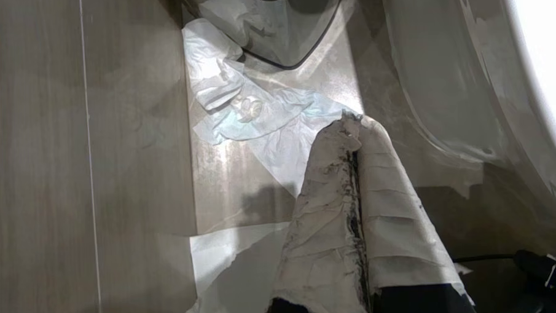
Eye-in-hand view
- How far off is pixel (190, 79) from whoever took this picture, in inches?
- Somewhere near 26.1 inches.
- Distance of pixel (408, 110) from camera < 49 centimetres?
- No
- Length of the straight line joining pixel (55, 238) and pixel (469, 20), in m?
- 0.349 metres or so.
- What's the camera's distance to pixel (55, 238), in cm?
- I'd estimate 33.9 centimetres.
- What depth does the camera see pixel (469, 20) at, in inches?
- About 9.8 inches.
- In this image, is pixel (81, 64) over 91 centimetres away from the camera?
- No
